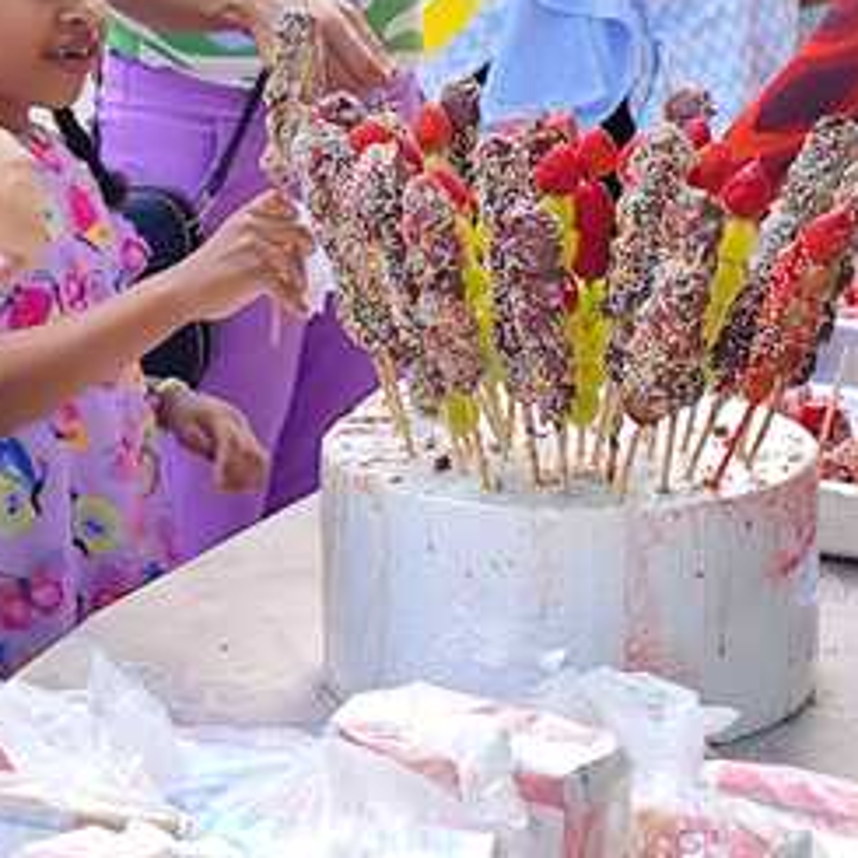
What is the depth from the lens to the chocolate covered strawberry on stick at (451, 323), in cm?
166.4
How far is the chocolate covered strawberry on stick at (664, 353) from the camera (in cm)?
161.8
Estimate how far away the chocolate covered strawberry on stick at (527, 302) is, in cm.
165.9
